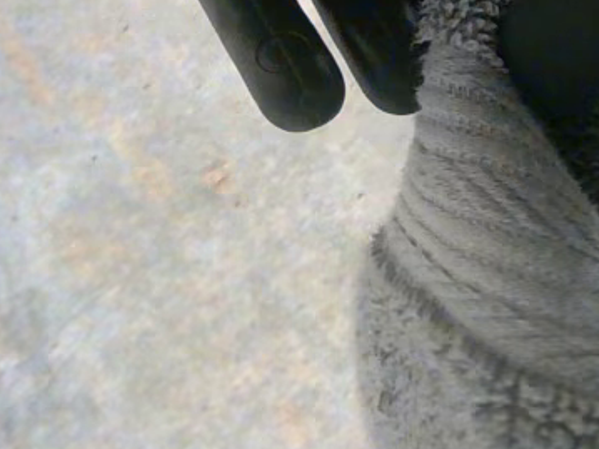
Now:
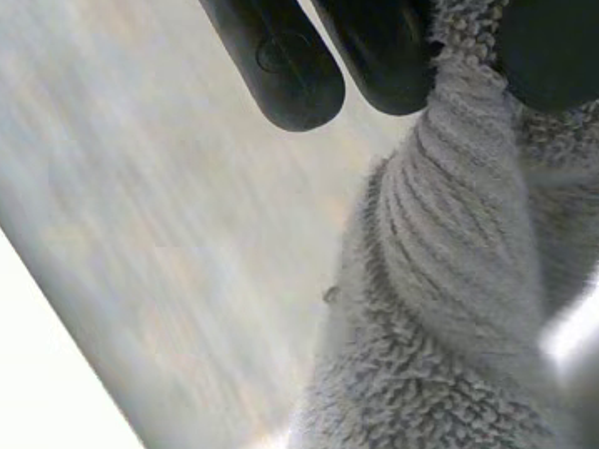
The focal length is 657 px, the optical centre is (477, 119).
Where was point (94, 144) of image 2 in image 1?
[52, 380]
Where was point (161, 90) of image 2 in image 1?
[124, 324]
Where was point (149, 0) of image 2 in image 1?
[116, 239]
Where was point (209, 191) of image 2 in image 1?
[168, 418]
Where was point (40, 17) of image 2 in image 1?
[5, 259]
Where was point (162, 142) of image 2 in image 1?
[123, 374]
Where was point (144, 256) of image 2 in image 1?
out of view
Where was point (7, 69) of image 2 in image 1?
out of view
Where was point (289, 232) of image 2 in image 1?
out of view
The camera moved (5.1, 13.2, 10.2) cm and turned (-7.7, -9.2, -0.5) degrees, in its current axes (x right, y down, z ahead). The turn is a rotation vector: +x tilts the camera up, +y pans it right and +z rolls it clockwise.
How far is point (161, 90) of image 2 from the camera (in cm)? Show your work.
In image 1: (124, 324)
Lens distortion: small
Corrected for the turn = (124, 324) rotated by (7.7, 9.2, 0.5) degrees = (257, 218)
Disparity in y = 218 − 90 = 128 px
Pixels from centre = 218 − 119 = 99 px
Depth = (focal length × move down − pixels from centre × move ahead) / disparity = (657 × 13.2 − 99 × 10.2) / 128 = (8672.4 − 1009.8) / 128 = 7662.6 / 128 = 59.9 cm
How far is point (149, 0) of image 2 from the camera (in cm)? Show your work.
In image 1: (116, 239)
Lens distortion: small
Corrected for the turn = (116, 239) rotated by (7.7, 9.2, 0.5) degrees = (247, 142)
Disparity in y = 142 − 0 = 142 px
Pixels from centre = 142 − 119 = 23 px
Depth = (focal length × move down − pixels from centre × move ahead) / disparity = (657 × 13.2 − 23 × 10.2) / 142 = (8672.4 − 234.6) / 142 = 8437.8 / 142 = 59.4 cm
